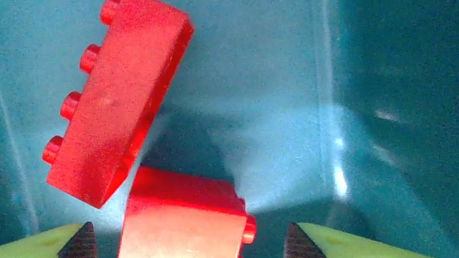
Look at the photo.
- Measuring x from the photo's centre, increasing to the right, is the red lego at x=131, y=70's horizontal error positive or negative?
Options: negative | positive
- negative
- If the photo were rotated 360 degrees, which side would the red lego at x=131, y=70 end up on, right or left?
Options: left | right
- left
